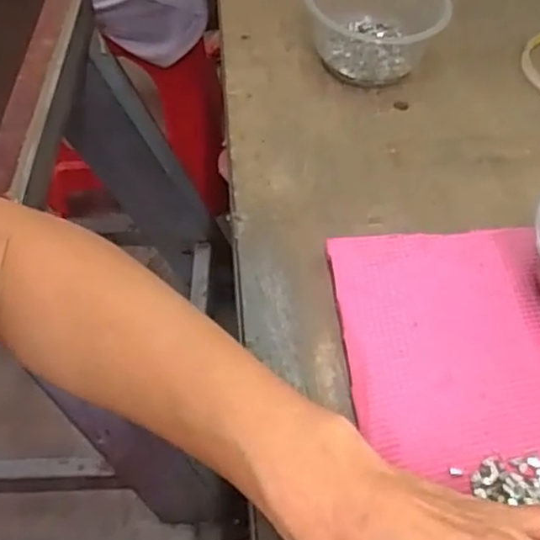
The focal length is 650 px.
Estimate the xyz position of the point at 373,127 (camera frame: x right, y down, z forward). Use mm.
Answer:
(81, -111, 492)

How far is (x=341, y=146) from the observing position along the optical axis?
480 millimetres

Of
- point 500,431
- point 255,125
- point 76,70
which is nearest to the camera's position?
point 500,431

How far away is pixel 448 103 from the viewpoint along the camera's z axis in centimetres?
50.4

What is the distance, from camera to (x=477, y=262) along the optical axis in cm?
41.8

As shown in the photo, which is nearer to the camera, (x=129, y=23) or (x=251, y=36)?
(x=251, y=36)

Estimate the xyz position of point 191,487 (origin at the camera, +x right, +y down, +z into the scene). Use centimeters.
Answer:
(-10.0, 28.1, 90.9)

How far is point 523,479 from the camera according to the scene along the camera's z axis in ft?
1.126

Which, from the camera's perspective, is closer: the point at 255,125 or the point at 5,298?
the point at 5,298

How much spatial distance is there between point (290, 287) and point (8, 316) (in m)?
0.167

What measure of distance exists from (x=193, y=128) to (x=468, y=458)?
941 millimetres

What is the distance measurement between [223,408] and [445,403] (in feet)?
0.458

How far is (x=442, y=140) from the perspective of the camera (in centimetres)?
48.4

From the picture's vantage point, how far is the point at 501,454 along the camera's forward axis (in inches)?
13.86

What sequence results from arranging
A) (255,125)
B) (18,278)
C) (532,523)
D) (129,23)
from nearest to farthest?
(532,523) < (18,278) < (255,125) < (129,23)

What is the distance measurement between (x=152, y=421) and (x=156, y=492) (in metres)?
0.651

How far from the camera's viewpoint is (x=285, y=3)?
56.8 centimetres

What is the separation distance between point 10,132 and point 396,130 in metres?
0.309

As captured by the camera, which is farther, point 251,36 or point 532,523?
point 251,36

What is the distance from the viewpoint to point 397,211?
1.484ft

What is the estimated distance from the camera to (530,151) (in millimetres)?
483

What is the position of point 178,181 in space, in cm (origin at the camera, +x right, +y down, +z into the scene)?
(-12.8, -12.7, 93.0)

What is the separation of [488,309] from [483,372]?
1.62 inches
